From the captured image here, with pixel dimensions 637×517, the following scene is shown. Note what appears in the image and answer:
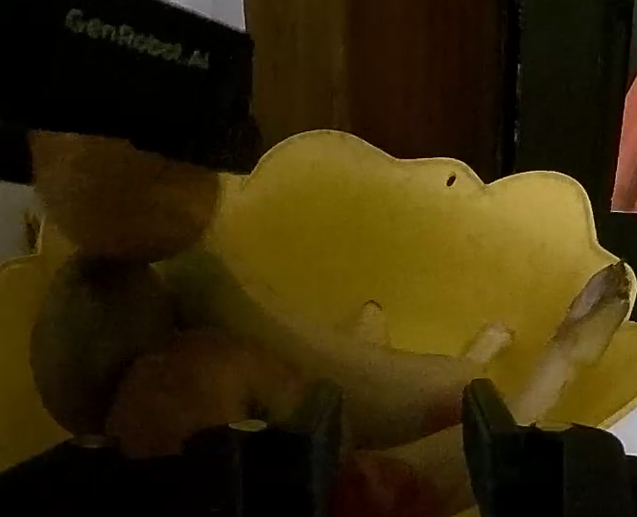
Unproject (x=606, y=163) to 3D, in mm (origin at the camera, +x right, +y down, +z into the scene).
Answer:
(267, -88, 629)

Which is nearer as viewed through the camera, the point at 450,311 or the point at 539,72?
the point at 450,311

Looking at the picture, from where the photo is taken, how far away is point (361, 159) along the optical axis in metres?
0.306

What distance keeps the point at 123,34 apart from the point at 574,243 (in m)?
0.174

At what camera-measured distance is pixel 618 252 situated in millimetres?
674

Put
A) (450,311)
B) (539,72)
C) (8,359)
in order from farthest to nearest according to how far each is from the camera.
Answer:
(539,72)
(450,311)
(8,359)

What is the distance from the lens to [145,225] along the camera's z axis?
196mm

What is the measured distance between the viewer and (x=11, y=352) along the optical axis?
0.693ft

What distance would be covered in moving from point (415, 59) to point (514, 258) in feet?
0.882

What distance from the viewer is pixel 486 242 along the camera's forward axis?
276mm

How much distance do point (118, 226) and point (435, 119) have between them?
1.256ft

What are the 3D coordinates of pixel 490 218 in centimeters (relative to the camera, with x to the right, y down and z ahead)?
(6.7, -1.6, 27.4)

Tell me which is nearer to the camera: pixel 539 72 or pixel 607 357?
pixel 607 357

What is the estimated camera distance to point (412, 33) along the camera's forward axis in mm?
482

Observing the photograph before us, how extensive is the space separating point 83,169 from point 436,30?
0.380m

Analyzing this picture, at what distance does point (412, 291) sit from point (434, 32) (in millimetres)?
276

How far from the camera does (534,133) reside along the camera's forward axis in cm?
62.3

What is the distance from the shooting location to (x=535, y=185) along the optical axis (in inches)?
10.36

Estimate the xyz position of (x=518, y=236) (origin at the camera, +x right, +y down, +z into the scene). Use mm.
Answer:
(75, -8, 263)

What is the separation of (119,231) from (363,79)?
28.6 centimetres

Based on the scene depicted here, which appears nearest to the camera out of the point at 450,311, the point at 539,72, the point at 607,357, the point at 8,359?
the point at 607,357

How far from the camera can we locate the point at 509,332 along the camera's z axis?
0.266 meters
